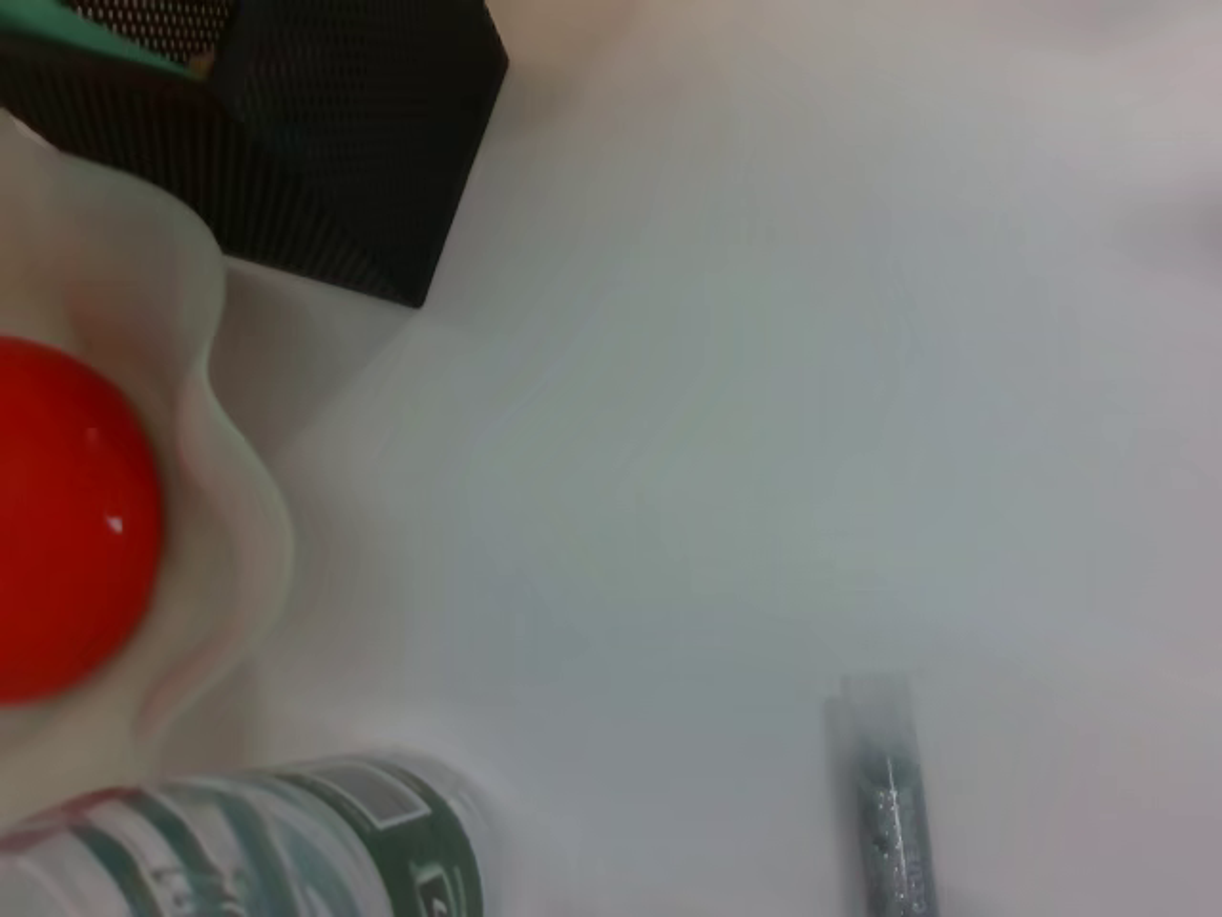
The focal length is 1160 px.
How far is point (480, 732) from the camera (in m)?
0.27
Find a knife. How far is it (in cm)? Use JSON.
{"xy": [883, 818], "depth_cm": 25.2}
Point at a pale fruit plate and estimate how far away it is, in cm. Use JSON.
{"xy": [233, 526], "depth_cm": 25.1}
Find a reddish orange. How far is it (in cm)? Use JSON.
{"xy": [58, 518], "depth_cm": 25.1}
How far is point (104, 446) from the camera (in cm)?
26.6
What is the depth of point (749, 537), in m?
0.27
